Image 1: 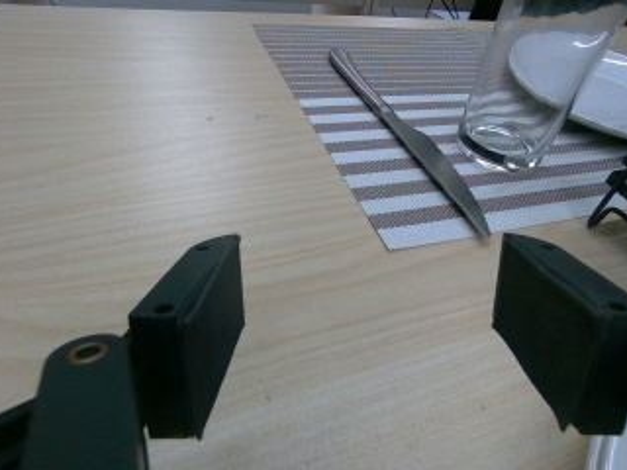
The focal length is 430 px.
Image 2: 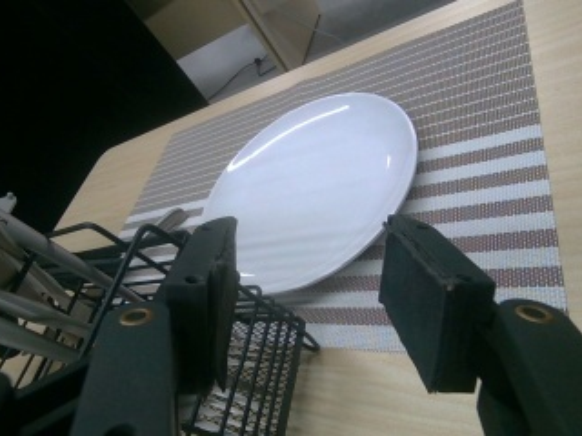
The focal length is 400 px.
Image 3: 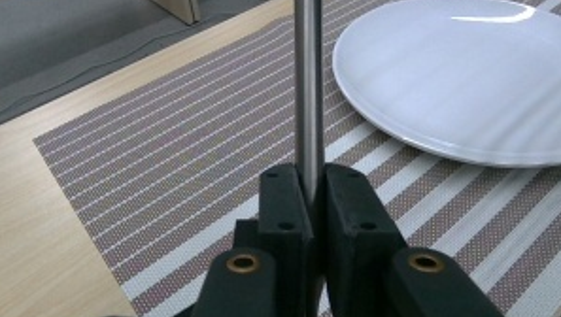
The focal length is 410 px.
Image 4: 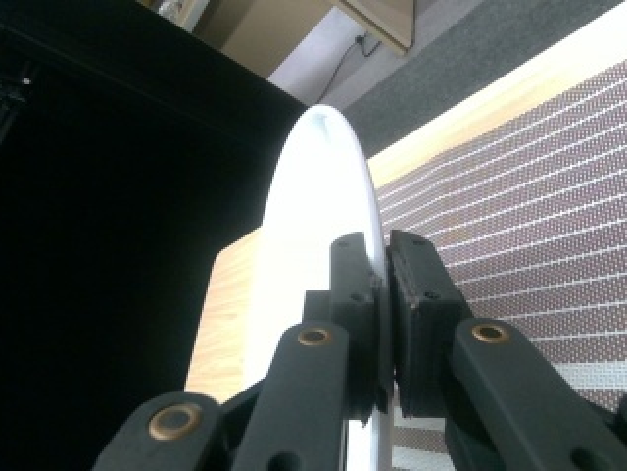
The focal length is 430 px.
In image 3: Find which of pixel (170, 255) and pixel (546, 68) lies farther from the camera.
Pixel (546, 68).

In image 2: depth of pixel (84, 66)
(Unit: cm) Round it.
142 centimetres.

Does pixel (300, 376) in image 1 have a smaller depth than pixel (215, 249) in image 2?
No.

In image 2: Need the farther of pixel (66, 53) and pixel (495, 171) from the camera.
Pixel (66, 53).

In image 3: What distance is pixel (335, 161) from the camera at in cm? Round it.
26 centimetres.

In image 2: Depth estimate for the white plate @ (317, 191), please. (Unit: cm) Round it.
32 centimetres.

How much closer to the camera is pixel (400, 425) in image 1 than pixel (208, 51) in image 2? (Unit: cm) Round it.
258 centimetres.

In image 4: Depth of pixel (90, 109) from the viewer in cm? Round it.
136 centimetres.

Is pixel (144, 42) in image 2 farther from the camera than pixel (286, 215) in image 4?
Yes.

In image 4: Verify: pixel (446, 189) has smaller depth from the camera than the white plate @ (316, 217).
No.

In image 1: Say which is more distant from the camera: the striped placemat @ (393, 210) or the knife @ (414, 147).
The knife.

